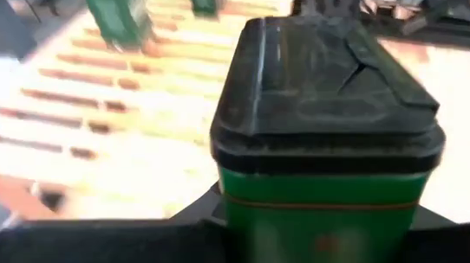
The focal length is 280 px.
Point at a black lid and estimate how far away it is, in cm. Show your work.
Pixel: (325, 111)
Edges: (222, 95), (428, 95)
Size in the image = 428 − 222 = 206 px
Actual size ≈ 3.9 cm
Distance = focal length × actual size ÷ size in the image = 280 × 3.9 ÷ 206 = 5.3 cm
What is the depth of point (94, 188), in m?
0.202
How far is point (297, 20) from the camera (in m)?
0.082
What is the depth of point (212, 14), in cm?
35.1
